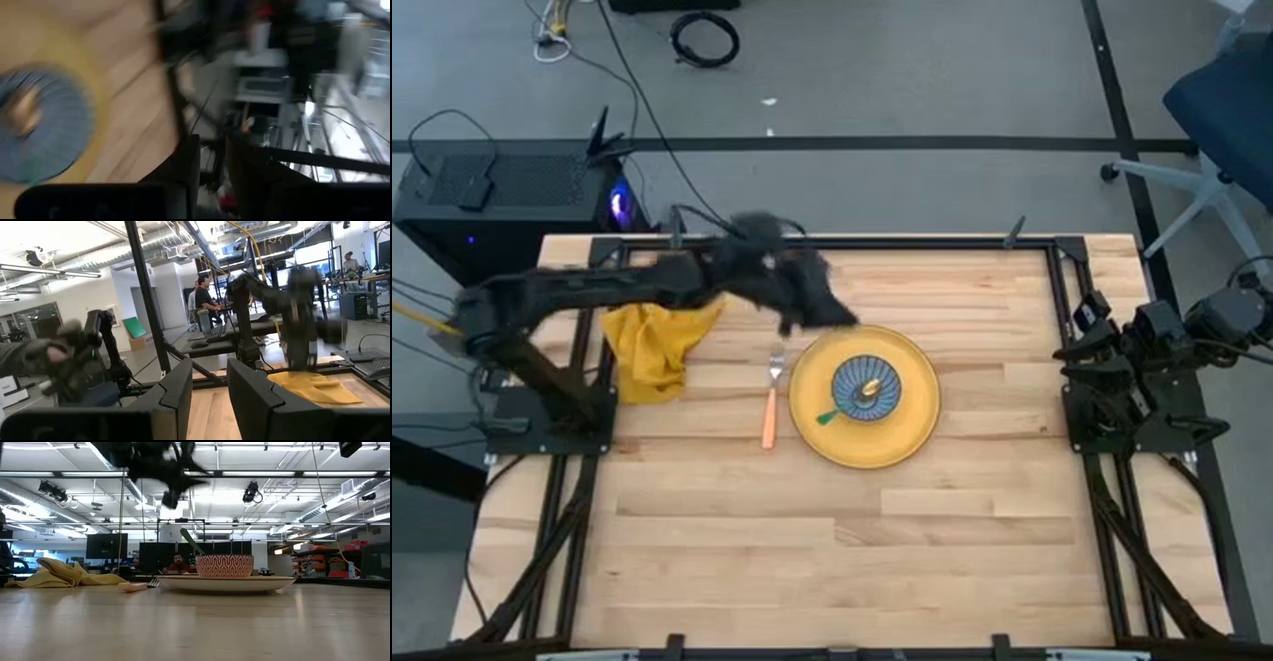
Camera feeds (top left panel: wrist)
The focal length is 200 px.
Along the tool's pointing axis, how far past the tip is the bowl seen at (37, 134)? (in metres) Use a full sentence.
The approach-axis offset between the TCP and the bowl seen at (37, 134) is 0.101 m.

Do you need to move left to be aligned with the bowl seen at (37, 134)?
yes

